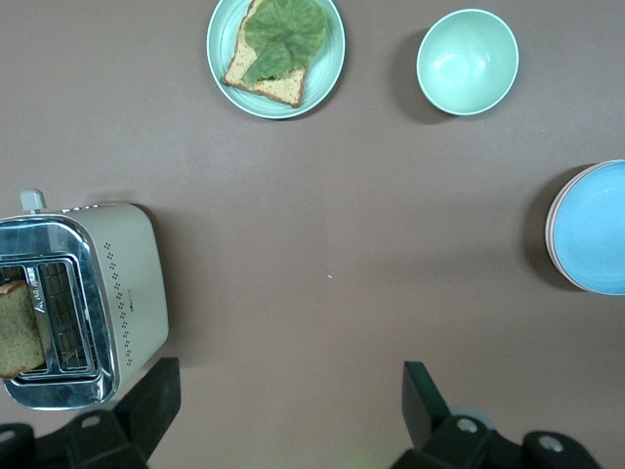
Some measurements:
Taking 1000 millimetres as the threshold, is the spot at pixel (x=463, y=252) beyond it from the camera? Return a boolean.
false
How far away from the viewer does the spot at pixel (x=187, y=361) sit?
about 64.9 centimetres
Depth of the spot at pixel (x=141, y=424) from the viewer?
about 12.0 centimetres
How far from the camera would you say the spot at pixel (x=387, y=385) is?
about 64.3 centimetres
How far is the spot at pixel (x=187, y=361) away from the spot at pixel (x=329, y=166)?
about 40.8 centimetres
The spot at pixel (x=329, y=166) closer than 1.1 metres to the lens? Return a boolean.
true
